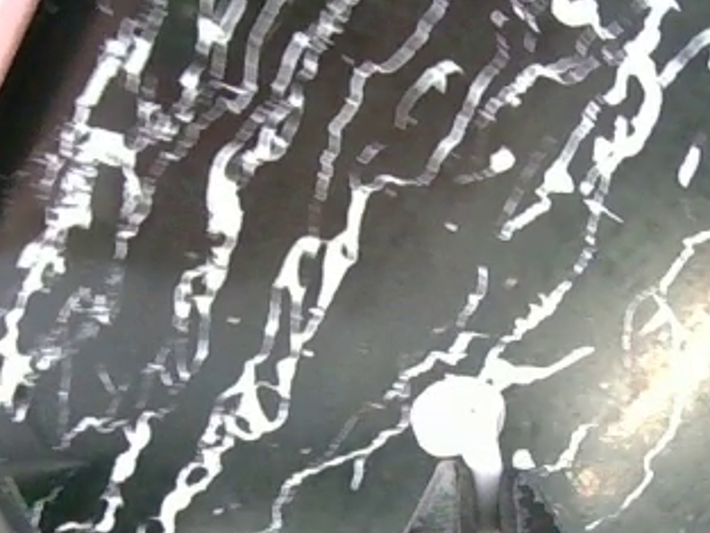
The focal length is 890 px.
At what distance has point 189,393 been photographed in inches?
13.80

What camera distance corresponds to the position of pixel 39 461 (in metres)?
0.410

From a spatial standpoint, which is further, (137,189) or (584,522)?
(137,189)

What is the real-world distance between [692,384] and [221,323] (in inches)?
7.22

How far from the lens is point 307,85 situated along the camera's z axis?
33.0cm

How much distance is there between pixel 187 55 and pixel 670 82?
0.205 metres

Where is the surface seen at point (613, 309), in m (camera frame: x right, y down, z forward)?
(0.072, 0.012, 0.241)

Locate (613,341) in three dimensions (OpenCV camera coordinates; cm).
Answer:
(7.2, 2.0, 23.9)

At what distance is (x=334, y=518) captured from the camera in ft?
0.972

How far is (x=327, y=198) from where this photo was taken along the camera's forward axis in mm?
316

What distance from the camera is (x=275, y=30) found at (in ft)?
1.128

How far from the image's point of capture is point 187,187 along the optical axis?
365 millimetres

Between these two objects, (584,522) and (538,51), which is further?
(538,51)

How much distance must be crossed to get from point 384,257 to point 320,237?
30mm

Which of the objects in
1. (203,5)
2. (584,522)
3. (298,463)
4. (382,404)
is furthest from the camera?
(203,5)

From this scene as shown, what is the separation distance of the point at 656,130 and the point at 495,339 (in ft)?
0.250

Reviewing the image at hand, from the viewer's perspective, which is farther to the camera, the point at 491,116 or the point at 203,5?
the point at 203,5

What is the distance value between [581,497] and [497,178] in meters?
0.099

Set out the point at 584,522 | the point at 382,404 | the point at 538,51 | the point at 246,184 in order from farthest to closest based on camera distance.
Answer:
the point at 246,184, the point at 382,404, the point at 538,51, the point at 584,522

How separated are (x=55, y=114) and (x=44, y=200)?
0.127 feet

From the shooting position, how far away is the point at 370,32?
0.313 m

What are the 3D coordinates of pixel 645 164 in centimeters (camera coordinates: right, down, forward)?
(8.0, -2.8, 24.1)

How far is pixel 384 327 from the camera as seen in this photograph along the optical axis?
29.3 cm
